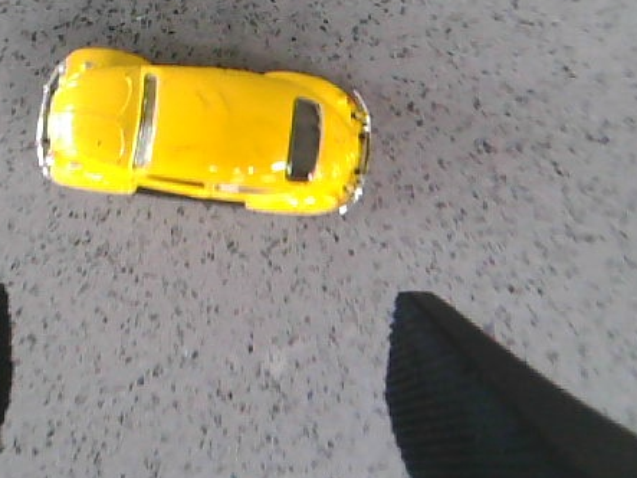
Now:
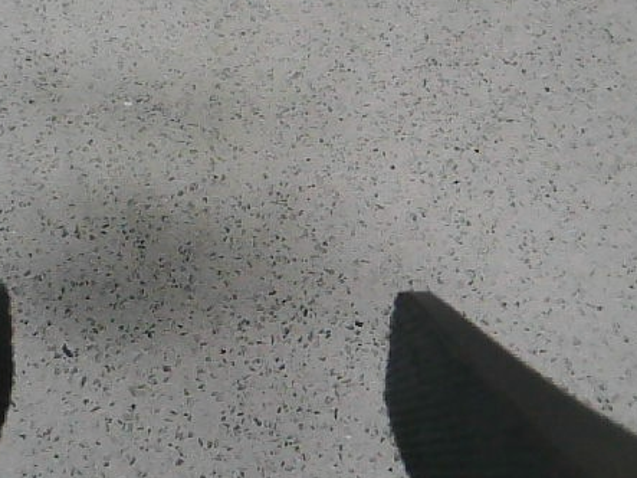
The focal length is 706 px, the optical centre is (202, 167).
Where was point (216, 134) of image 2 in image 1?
[182, 287]
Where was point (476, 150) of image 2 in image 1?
[538, 289]
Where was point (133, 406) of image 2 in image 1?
out of view
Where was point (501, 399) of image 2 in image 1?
on the gripper
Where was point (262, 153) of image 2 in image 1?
[244, 312]
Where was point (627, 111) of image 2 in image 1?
out of view
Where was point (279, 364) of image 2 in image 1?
out of view
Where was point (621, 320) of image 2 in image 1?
out of view
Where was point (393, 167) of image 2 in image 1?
hidden
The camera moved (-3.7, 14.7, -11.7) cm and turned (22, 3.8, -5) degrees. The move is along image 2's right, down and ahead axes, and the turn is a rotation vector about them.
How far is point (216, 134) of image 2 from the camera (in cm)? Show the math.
In image 1: (182, 287)
Lens distortion: small
Corrected for the turn = (182, 287) rotated by (-22, -3.8, 5) degrees = (102, 598)
Disparity in y = 598 - 134 = 464 px
Pixels from centre = 598 - 167 = 431 px
Depth = (focal length * move down - pixels from centre * move ahead) / disparity = (706 * 14.7 - 431 * (-11.7)) / 464 = (10378.2 - (-5042.7)) / 464 = 15420.9 / 464 = 33.2 cm
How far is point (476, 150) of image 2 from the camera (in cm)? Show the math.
In image 1: (538, 289)
Lens distortion: small
Corrected for the turn = (538, 289) rotated by (-22, -3.8, 5) degrees = (505, 628)
Disparity in y = 628 - 150 = 478 px
Pixels from centre = 628 - 167 = 461 px
Depth = (focal length * move down - pixels from centre * move ahead) / disparity = (706 * 14.7 - 461 * (-11.7)) / 478 = (10378.2 - (-5393.7)) / 478 = 15771.9 / 478 = 33.0 cm
